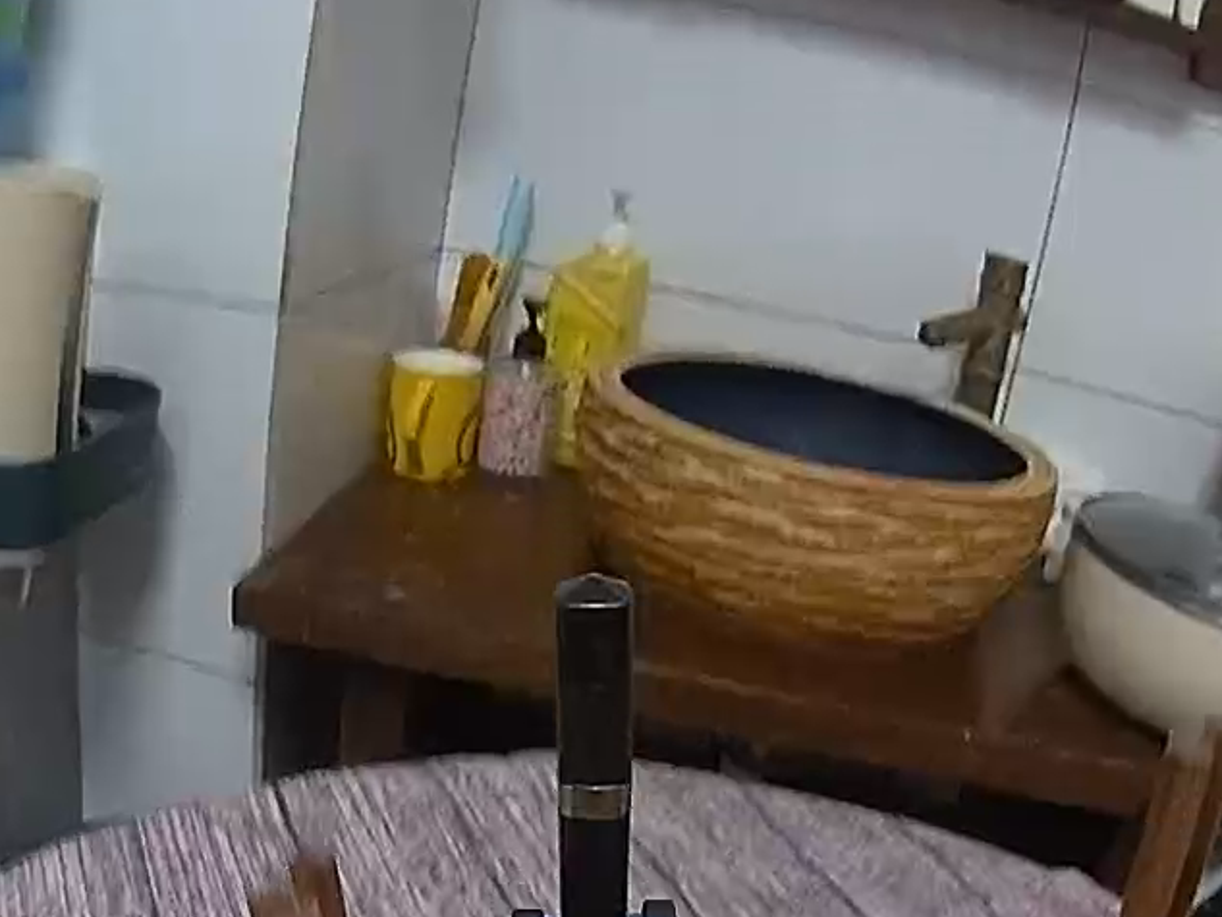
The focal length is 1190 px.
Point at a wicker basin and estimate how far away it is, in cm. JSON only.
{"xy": [805, 502], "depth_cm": 75.3}
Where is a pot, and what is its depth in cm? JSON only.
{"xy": [1192, 616], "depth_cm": 72.2}
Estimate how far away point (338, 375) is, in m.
0.934
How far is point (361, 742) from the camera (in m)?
0.871
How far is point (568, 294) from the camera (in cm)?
106.5
